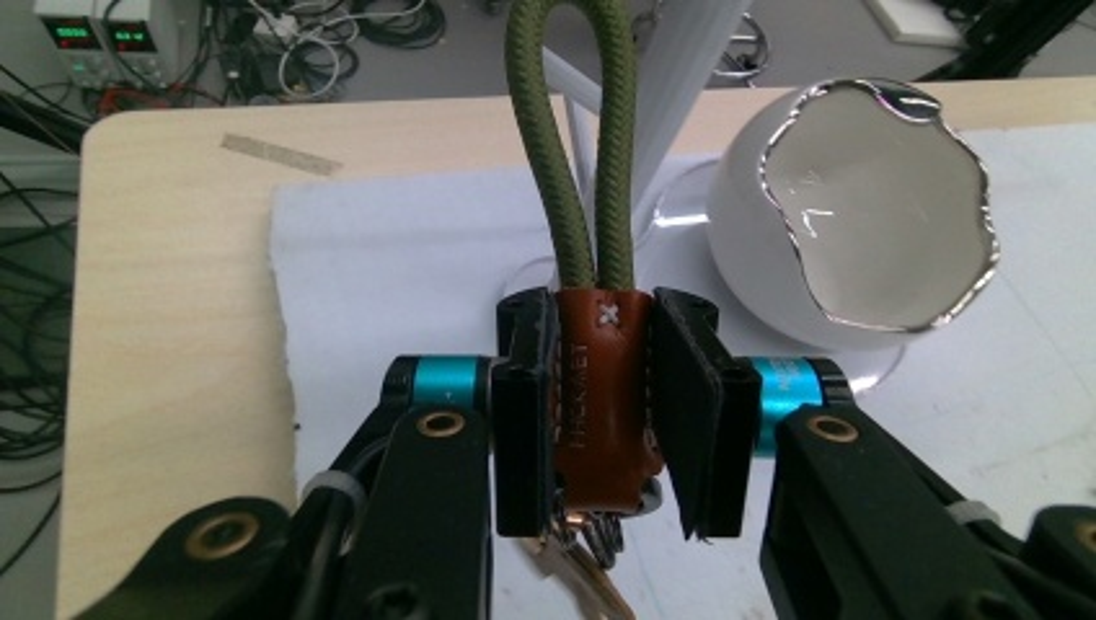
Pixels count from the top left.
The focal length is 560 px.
From this photo, how wide is the white bowl at [854, 238]?
[1] 8.6 centimetres [2] 13.8 centimetres
[2] 13.8 centimetres
Looking at this photo, what's the depth of the white bowl at [854, 238]?
[1] 31.8 centimetres [2] 84.6 centimetres [3] 51.8 centimetres
[1] 31.8 centimetres
